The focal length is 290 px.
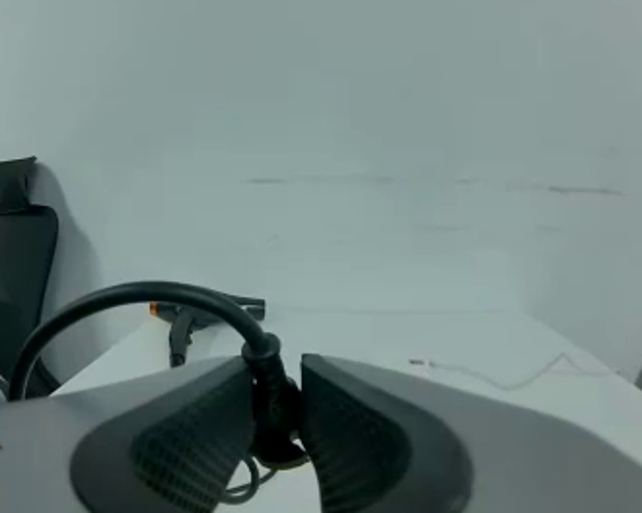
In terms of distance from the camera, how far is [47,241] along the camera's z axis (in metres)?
0.591

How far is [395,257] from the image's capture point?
0.683m

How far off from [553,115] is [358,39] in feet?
1.727

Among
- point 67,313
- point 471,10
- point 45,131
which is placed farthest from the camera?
point 45,131

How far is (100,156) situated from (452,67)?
93.5 centimetres

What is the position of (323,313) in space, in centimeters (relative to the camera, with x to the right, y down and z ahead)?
(0.8, 13.6, 69.7)

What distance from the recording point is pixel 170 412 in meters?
0.069

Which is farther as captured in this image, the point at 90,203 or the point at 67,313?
the point at 90,203

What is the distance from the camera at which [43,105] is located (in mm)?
595

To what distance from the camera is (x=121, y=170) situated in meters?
0.643

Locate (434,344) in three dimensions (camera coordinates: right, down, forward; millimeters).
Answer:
(224, 176, 567)

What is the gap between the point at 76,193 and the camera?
660mm

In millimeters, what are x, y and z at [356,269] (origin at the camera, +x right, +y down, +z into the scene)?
(84, 30, 690)

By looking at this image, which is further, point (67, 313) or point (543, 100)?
point (543, 100)

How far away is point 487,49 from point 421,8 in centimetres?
18.9

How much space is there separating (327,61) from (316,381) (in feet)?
2.241

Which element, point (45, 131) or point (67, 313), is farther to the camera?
point (45, 131)

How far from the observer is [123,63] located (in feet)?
1.880

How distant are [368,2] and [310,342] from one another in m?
0.776

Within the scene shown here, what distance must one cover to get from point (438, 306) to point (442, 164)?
33.7 centimetres

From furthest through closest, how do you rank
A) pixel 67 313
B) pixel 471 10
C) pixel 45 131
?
pixel 45 131, pixel 471 10, pixel 67 313

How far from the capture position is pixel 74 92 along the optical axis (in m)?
0.589

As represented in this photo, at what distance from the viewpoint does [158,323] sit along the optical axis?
57.3 centimetres
